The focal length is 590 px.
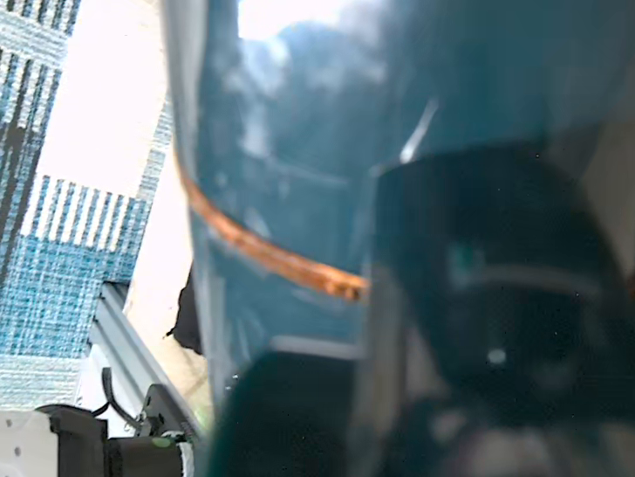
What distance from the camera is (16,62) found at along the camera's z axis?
26.84 inches

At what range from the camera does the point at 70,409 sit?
1.579 feet

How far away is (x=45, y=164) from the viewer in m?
0.724

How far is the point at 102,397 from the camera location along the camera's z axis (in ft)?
2.442

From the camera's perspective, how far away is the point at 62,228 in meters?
0.755

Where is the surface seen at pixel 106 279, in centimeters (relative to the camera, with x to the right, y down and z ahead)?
(-26.5, 5.2, 80.2)

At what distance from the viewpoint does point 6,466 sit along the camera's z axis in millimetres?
396

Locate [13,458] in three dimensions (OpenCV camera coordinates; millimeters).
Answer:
(-194, 135, 405)

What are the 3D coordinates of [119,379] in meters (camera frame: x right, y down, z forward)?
(-0.222, 0.153, 0.703)

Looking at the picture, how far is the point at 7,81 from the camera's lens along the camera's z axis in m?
0.682

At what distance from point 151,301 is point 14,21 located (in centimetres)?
30.2

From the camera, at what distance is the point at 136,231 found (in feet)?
2.634

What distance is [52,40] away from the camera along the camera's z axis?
691mm

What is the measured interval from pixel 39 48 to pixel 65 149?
0.104 m
